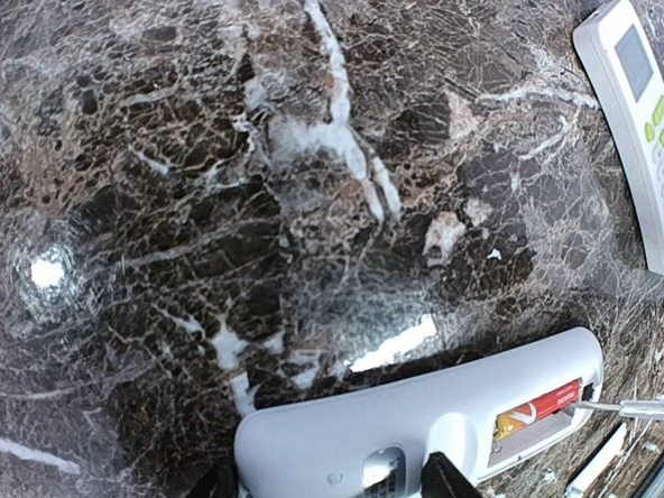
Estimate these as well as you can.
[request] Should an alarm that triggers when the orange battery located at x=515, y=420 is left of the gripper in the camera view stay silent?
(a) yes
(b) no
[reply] a
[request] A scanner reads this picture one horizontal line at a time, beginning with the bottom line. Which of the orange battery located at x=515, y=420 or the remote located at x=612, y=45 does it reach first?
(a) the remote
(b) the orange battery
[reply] b
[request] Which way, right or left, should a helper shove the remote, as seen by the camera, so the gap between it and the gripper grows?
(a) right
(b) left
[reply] a
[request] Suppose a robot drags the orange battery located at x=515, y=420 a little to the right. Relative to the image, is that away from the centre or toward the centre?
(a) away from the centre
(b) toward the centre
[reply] a
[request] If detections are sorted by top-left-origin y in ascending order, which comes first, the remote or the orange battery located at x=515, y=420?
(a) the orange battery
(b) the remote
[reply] b
